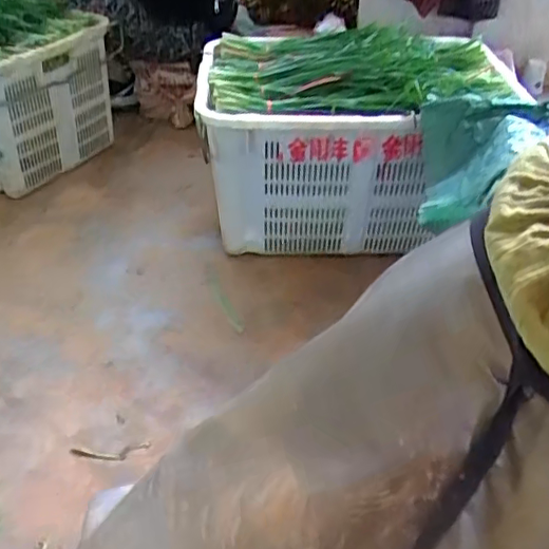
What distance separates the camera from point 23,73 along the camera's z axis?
1.469m

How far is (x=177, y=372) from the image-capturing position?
1.170 m

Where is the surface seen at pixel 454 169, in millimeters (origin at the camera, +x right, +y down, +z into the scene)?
(341, -198, 1170)

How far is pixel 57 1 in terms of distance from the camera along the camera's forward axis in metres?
1.662

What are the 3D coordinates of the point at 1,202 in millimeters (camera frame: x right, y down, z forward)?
(-746, -197, 1661)

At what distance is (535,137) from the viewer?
3.599 feet

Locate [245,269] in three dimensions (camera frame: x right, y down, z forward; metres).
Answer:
(-0.069, -0.011, 1.437)

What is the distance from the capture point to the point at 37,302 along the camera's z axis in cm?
127.4

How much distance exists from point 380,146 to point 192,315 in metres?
0.530

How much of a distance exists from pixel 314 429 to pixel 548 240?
112 millimetres

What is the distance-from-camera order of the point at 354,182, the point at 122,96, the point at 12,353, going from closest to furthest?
the point at 12,353, the point at 354,182, the point at 122,96

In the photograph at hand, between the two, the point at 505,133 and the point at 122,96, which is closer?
the point at 505,133

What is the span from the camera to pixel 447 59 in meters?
1.468

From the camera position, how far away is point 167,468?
0.316m

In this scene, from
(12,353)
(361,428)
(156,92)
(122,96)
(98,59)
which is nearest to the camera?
(361,428)

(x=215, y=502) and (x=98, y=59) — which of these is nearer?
(x=215, y=502)

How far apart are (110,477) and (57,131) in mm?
1037

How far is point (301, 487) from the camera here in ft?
0.756

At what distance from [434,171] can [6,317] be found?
911 millimetres

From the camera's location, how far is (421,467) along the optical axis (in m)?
0.203

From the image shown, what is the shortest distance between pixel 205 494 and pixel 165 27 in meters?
2.139

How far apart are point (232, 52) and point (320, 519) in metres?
1.479

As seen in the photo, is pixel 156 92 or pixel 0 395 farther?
pixel 156 92
